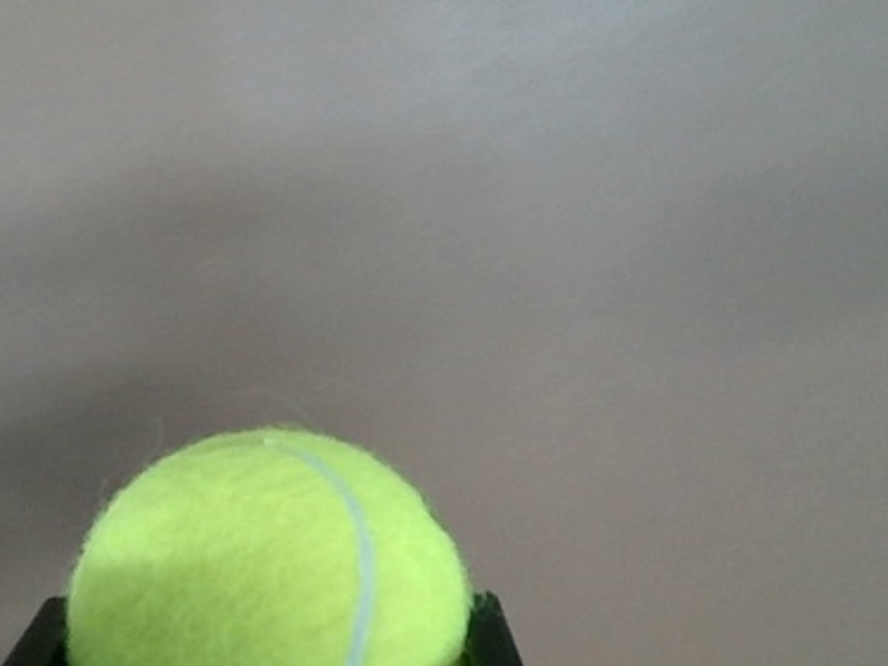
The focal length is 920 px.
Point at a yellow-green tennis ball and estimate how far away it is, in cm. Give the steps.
Position in the image: (270, 596)
Endpoints: (69, 645), (461, 645)
Size in pixels = 461 - 69 = 392 px
True size ≈ 5.9 cm
Distance = focal length · true size / size in pixels = 920 · 5.9 / 392 = 13.8 cm
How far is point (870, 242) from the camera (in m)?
0.358
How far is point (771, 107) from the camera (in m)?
0.348
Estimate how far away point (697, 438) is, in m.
0.374
